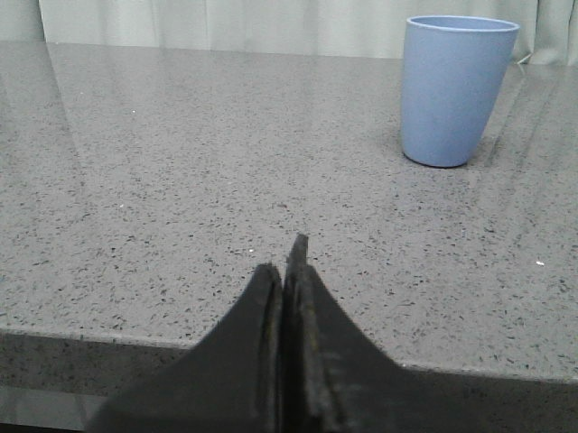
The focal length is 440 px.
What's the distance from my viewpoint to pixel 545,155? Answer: Approximately 38.4 centimetres
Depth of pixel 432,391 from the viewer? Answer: Approximately 6.7 centimetres
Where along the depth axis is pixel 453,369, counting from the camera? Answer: Approximately 18.1 centimetres
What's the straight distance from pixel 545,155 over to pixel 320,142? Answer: Approximately 19.4 centimetres
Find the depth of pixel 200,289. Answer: Approximately 22.0 centimetres
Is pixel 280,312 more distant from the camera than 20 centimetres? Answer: No
